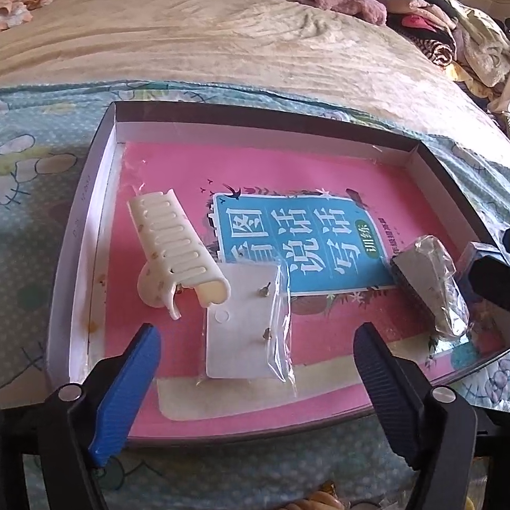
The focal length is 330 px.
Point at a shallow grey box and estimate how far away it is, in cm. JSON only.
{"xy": [82, 228], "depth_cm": 15.5}
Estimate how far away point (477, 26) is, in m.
1.131
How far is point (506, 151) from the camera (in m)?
0.529
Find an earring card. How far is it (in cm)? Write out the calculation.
Pixel: (245, 324)
Endpoints: (207, 318), (290, 320)
Size in the image = sqrt((290 - 207)^2 + (320 - 318)^2) = 83 px
Physical size: about 4.1 cm
Depth = focal length * physical size / size in the image = 330 * 4.1 / 83 = 16.3 cm
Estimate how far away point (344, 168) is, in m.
0.284
